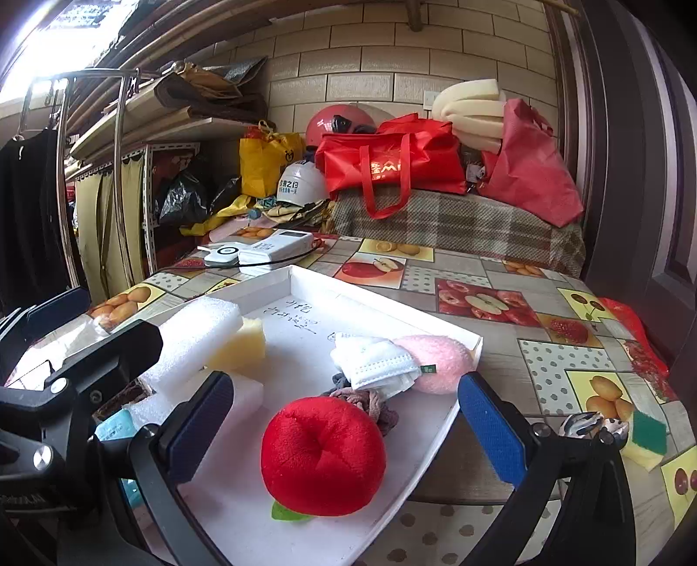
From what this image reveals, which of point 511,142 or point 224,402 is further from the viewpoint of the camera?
point 511,142

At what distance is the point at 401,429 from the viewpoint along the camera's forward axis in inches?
6.93

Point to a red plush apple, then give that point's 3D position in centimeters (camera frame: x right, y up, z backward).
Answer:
[324,455], at (-1.0, -7.6, -11.2)

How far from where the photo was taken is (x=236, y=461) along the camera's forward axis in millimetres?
141

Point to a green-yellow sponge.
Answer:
[647,439]

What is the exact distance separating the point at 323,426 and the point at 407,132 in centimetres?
72.5

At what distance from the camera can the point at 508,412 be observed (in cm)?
7.3

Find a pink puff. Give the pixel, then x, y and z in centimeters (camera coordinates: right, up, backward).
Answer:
[440, 361], at (6.5, -4.6, -17.3)

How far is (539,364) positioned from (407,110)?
0.984 meters

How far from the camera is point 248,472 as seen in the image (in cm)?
13.6

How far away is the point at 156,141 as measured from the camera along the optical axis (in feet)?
2.375

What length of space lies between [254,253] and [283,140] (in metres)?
0.686

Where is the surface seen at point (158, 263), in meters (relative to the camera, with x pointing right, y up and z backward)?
(-0.797, 0.136, -0.940)

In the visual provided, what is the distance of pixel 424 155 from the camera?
58.8 cm

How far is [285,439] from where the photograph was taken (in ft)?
0.383

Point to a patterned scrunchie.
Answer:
[588,424]

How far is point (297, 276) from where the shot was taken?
34.0cm

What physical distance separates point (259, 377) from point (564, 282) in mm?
605

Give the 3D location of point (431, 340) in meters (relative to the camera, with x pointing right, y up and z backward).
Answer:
(0.064, -0.034, -0.192)

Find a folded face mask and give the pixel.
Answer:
[377,363]

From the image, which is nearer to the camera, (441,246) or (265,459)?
(265,459)
